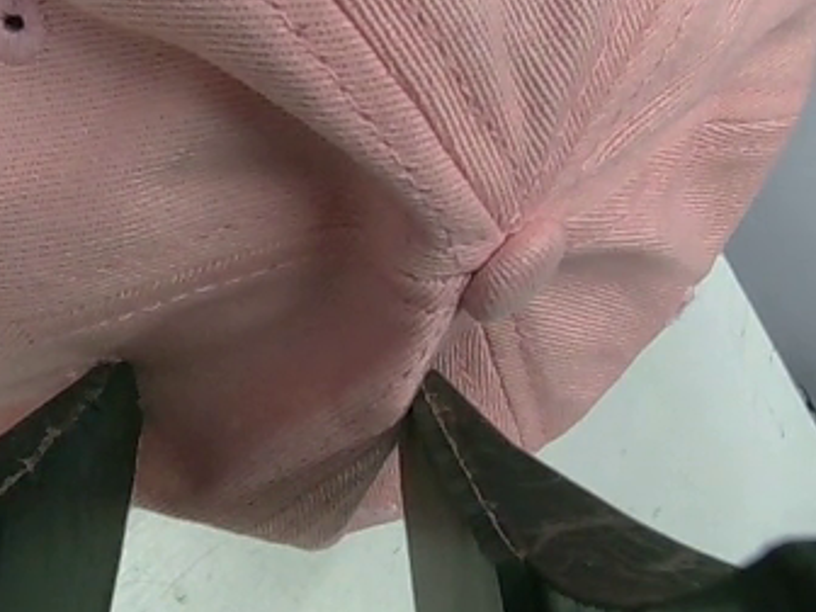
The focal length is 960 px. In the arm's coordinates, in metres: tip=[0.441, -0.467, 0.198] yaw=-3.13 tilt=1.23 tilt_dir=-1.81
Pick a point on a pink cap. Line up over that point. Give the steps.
Pink cap: pixel (292, 52)
Where the gripper would land: (263, 388)
Gap right in the image ≈ -0.030 m, ignoring height (the point only appears right of the landing spot because of the viewpoint)
Gap up in the image ≈ 0.025 m
Image right, in the arm's axes = (cos(yaw), sin(yaw)) = (cos(-3.13), sin(-3.13)) = (-1.000, -0.012)
Image up, in the arm's axes = (-sin(yaw), cos(yaw)) = (0.012, -1.000)
Move = gap right · image right + gap up · image up = -0.030 · (-1.000, -0.012) + 0.025 · (0.012, -1.000) = (0.030, -0.025) m
Goal = tip + move = (0.441, -0.467) + (0.030, -0.025) = (0.471, -0.492) m
Length of the move = √(0.030² + (-0.025)²) = 0.039 m
Lined up before moving (within 0.02 m)? 0.039 ≥ 0.02, so no
